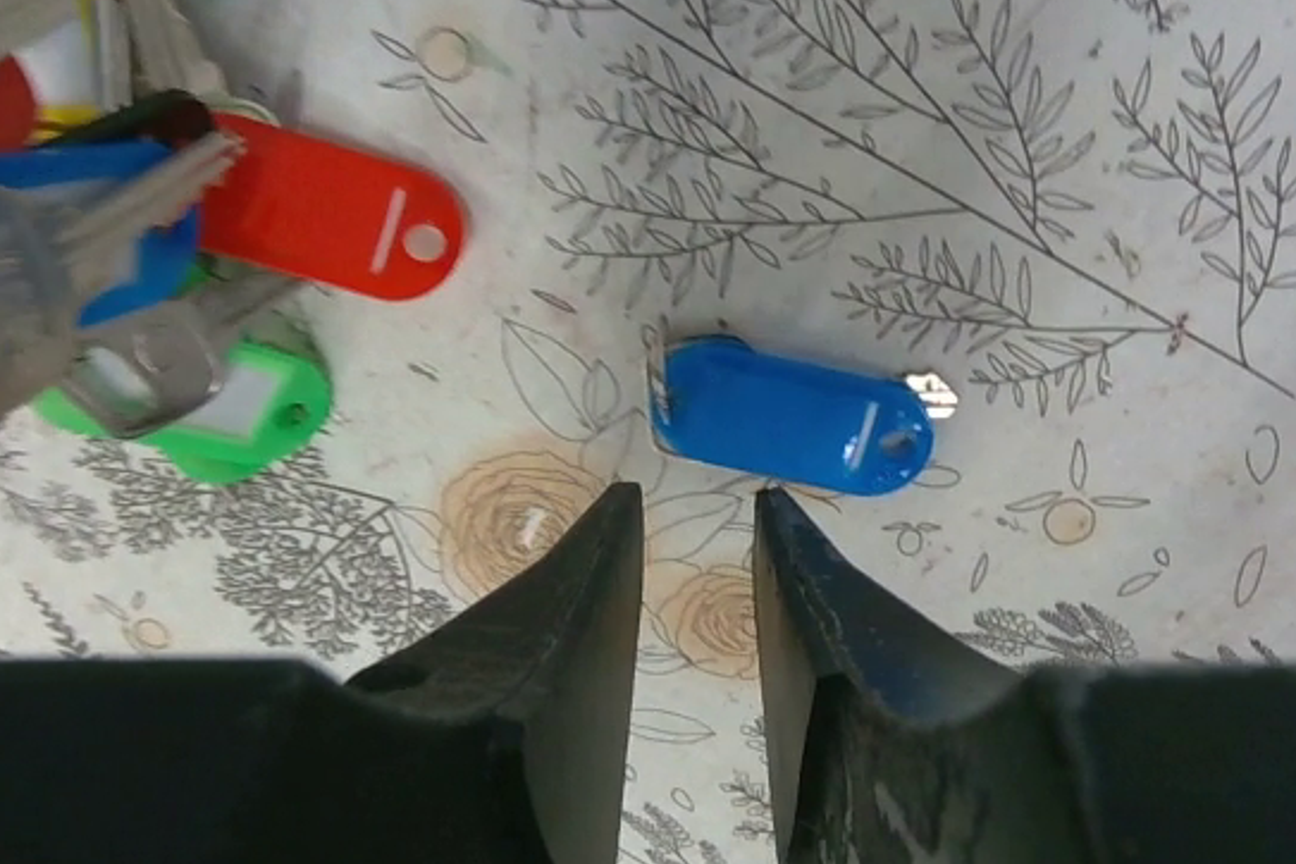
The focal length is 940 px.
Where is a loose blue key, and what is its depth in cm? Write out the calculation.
Location: (791, 416)
Opposite edges: (649, 387), (935, 442)
Size in pixels = sqrt((935 - 649)^2 + (442 - 387)^2) = 291 px
Real size ≈ 5.0 cm
Distance = focal length * real size / size in pixels = 940 * 5.0 / 291 = 16.2 cm
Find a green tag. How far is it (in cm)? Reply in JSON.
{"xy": [232, 414], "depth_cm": 16.0}
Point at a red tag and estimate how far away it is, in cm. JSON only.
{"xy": [330, 235], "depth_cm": 14.8}
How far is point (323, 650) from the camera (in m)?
0.194
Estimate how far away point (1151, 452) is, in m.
0.160
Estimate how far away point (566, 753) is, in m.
0.068
